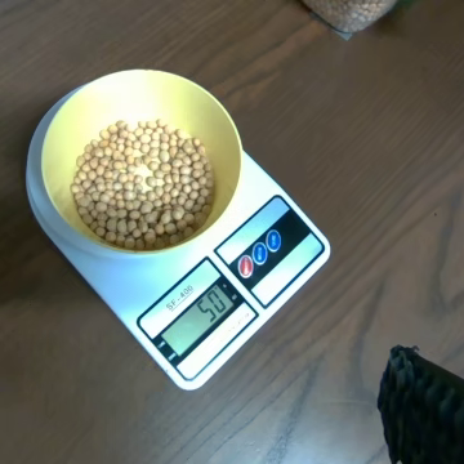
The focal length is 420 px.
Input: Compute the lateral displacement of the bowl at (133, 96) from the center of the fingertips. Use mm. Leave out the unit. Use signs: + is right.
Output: -36
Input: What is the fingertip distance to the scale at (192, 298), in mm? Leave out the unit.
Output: 195
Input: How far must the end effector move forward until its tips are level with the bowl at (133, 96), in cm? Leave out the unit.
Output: 22.3
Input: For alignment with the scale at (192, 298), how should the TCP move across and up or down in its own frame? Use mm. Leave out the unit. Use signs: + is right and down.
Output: 5, 96
